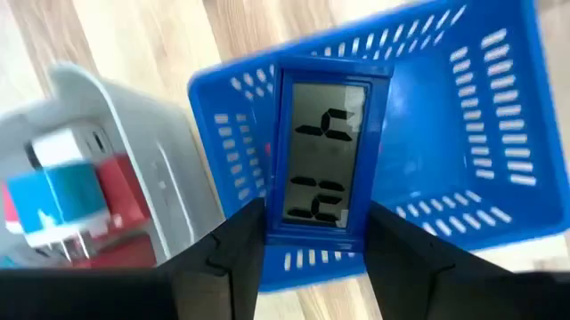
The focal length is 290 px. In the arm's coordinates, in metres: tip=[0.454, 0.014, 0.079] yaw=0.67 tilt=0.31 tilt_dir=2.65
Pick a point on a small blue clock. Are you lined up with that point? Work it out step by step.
Small blue clock: at (325, 160)
Where the gripper would land: (313, 211)
Gap right in the picture: about 0.005 m
Gap up in the picture: about 0.020 m
Picture right, in the arm's axes = (cos(yaw), sin(yaw)) = (cos(0.67), sin(0.67)) = (0.784, 0.621)
Picture up, in the arm's axes = (-sin(yaw), cos(yaw)) = (-0.621, 0.784)
Move = gap right * picture right + gap up * picture up = 0.005 * (0.784, 0.621) + 0.020 * (-0.621, 0.784) = (-0.009, 0.019) m
New position = tip + move = (0.454, 0.014) + (-0.009, 0.019) = (0.445, 0.033) m
Length of the move = sqrt((-0.009)^2 + 0.019^2) = 0.021 m
Lined up (within 0.02 m)? 0.021 >= 0.02, so no
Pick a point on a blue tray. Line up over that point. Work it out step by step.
Blue tray: at (463, 133)
Where the gripper would land: (313, 211)
Gap right in the picture: about 0.088 m
Gap up in the picture: about 0.031 m
Picture right, in the arm's axes = (cos(yaw), sin(yaw)) = (cos(0.67), sin(0.67)) = (0.784, 0.621)
Picture up, in the arm's axes = (-sin(yaw), cos(yaw)) = (-0.621, 0.784)
Move = gap right * picture right + gap up * picture up = 0.088 * (0.784, 0.621) + 0.031 * (-0.621, 0.784) = (0.050, 0.079) m
New position = tip + move = (0.454, 0.014) + (0.050, 0.079) = (0.504, 0.093) m
Length of the move = sqrt(0.050^2 + 0.079^2) = 0.093 m
Lined up before moving (within 0.02 m)? 0.093 >= 0.02, so no
